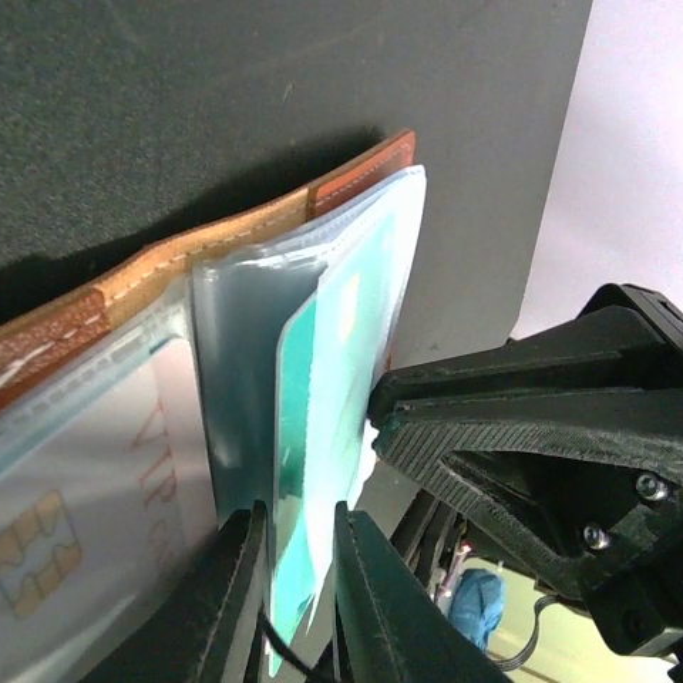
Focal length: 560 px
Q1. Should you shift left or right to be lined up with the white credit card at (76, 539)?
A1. It's left for the white credit card.

